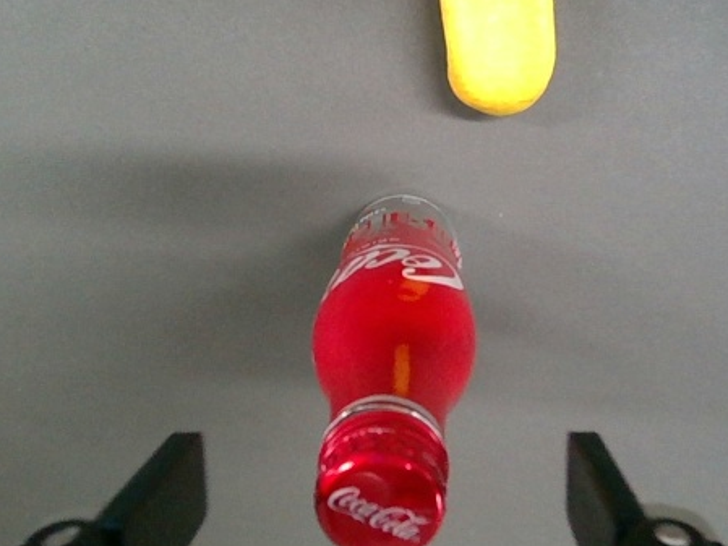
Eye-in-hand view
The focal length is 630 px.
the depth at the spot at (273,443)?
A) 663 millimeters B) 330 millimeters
B)
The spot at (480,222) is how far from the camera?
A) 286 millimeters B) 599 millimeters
A)
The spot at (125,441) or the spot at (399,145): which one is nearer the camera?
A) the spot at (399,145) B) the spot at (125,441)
A)
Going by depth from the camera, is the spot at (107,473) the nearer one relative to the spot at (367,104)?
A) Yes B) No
B)
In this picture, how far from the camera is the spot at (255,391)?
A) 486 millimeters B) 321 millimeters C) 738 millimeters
B)
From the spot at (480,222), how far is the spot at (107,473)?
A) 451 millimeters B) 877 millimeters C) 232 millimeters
C)
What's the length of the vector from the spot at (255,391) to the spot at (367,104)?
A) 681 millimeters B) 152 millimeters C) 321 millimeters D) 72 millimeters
B)
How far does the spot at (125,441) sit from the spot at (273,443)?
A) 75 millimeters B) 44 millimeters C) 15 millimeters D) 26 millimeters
A)
